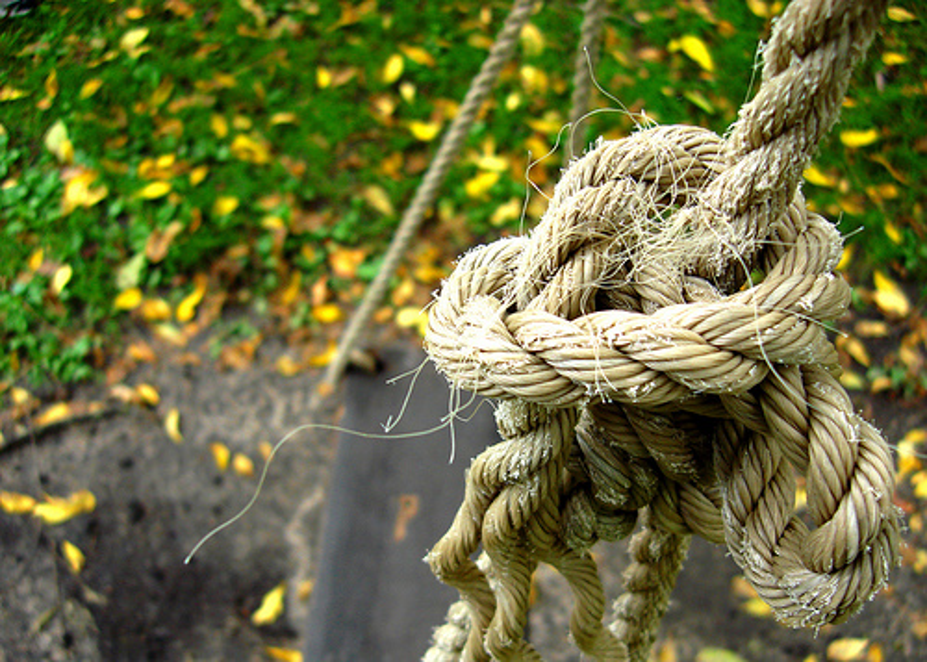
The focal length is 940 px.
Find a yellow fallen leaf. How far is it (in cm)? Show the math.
Position in the image: (65, 507)
Opposite edges: (34, 514), (95, 499)
Size in pixels = √((95 − 34)² + (514 − 499)²) = 63 px
Physical size ≈ 6.5 cm
Distance from the camera = focal length × physical size ÷ size in pixels = 940 × 6.5 ÷ 63 = 97.0 cm
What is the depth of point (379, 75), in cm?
117.2
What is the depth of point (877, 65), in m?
1.02
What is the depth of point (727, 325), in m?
0.46
